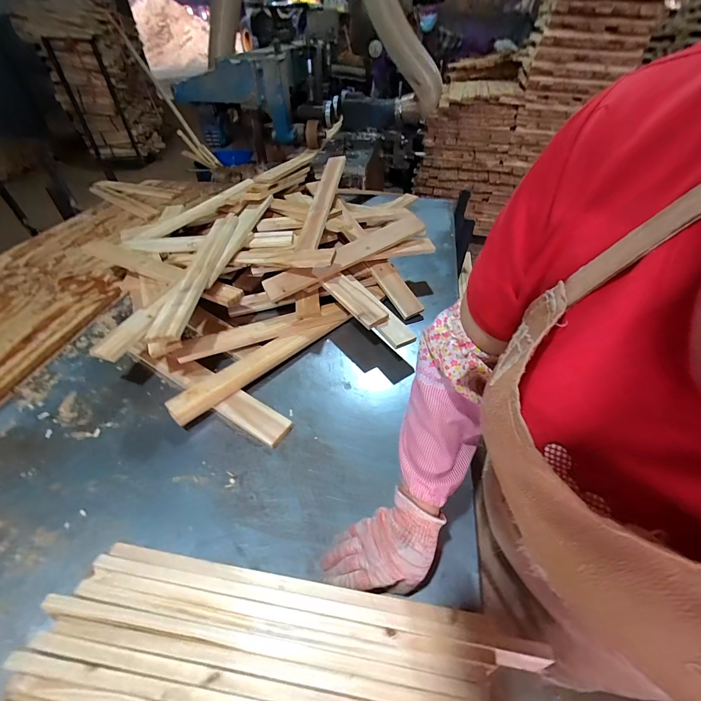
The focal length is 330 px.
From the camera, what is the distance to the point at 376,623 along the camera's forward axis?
387mm

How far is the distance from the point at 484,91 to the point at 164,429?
5.818 feet

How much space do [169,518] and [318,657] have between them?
304mm

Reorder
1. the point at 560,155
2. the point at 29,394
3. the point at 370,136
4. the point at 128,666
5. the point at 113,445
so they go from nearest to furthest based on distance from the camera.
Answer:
the point at 560,155 < the point at 128,666 < the point at 113,445 < the point at 29,394 < the point at 370,136

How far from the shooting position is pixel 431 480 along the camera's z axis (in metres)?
0.42

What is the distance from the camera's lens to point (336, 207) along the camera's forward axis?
0.95 m

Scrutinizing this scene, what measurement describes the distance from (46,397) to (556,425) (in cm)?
87.5

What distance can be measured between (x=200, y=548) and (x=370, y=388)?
0.40 meters

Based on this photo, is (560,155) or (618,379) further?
(560,155)

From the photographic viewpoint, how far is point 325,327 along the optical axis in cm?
79.4

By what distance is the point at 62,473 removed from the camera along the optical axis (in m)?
0.56

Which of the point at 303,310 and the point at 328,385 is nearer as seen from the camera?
the point at 328,385

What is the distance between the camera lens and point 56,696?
33.7cm

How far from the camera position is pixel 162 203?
1.35 m

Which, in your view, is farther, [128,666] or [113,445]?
[113,445]

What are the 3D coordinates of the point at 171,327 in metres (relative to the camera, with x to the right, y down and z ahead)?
(-0.322, -0.042, 0.594)

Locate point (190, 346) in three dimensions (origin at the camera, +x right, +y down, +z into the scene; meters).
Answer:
(-0.341, -0.009, 0.706)

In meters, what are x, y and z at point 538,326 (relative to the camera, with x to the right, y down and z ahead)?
(0.132, -0.017, 0.232)

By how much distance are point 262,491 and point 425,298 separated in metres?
0.62

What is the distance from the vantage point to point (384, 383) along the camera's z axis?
699mm

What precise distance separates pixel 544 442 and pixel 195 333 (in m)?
0.78

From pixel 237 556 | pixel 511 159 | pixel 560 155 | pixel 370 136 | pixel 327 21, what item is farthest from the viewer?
pixel 511 159

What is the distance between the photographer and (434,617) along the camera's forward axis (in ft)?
1.29
